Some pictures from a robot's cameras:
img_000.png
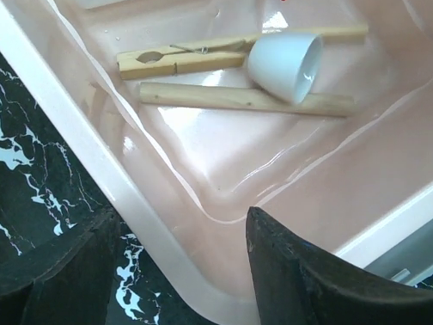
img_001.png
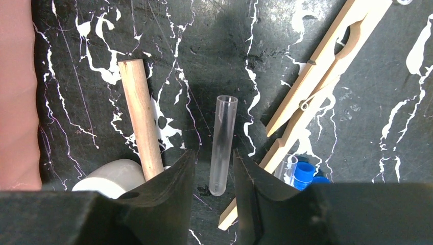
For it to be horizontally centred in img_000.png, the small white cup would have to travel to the left.
